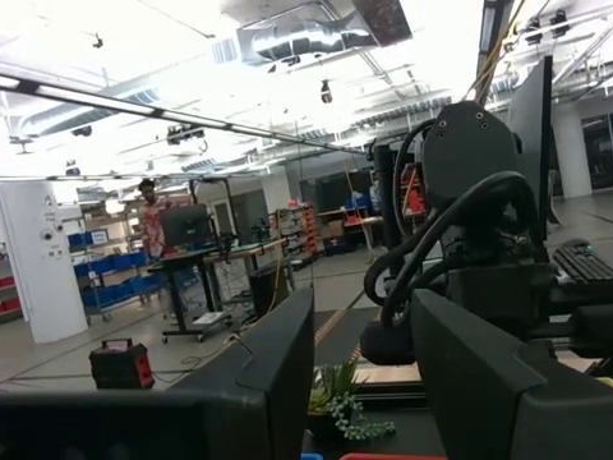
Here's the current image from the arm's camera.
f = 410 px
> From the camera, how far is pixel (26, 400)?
3.6 centimetres.
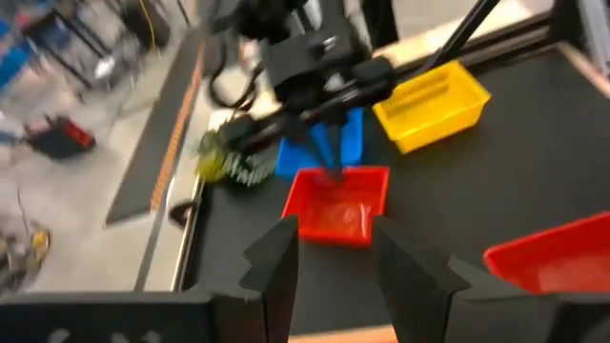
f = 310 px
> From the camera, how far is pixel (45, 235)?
237.2 centimetres.
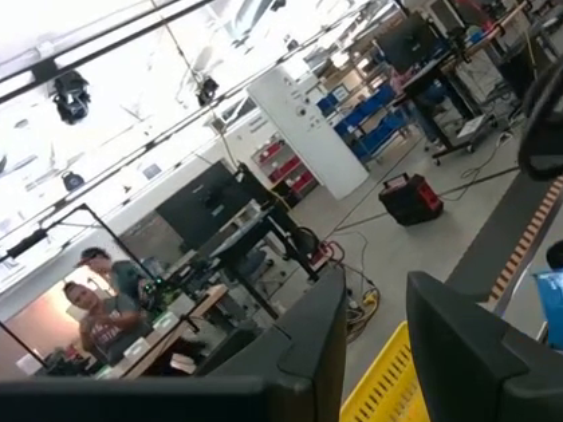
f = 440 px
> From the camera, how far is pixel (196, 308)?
279.2 centimetres.
